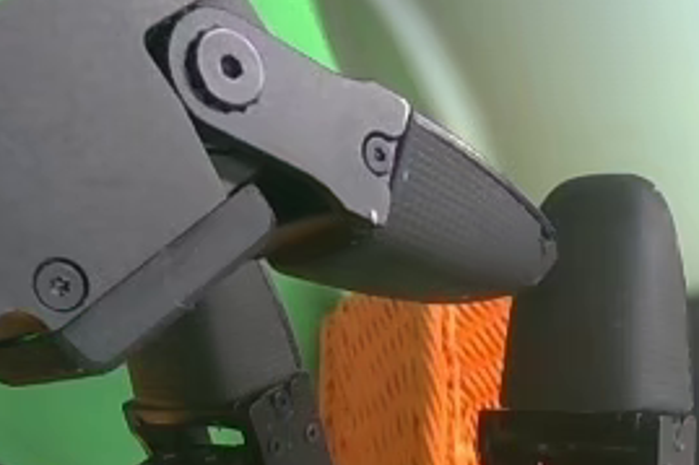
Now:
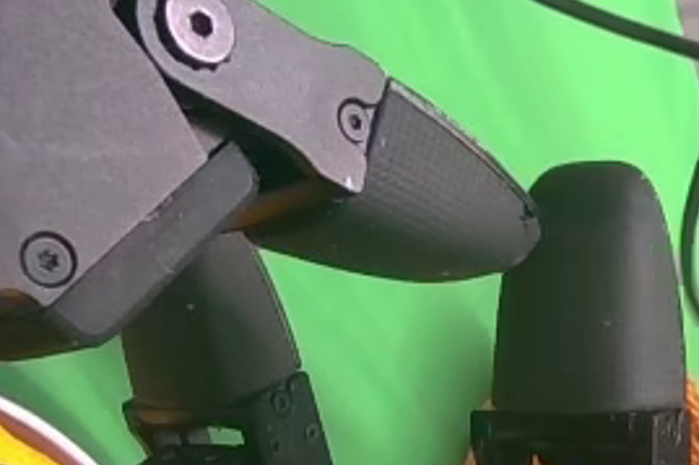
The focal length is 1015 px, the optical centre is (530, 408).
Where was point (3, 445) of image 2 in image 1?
out of view
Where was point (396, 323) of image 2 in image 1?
hidden
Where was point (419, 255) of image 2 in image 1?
on the gripper
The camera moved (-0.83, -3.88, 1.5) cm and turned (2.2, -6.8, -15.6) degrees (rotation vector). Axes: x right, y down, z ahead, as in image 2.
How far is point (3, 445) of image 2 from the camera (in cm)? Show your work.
Same point in image 1: out of view, so can't triangulate
Depth ≈ 24.5 cm
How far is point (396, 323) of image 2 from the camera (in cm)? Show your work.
Same point in image 1: hidden, so can't triangulate
Depth ≈ 42.4 cm
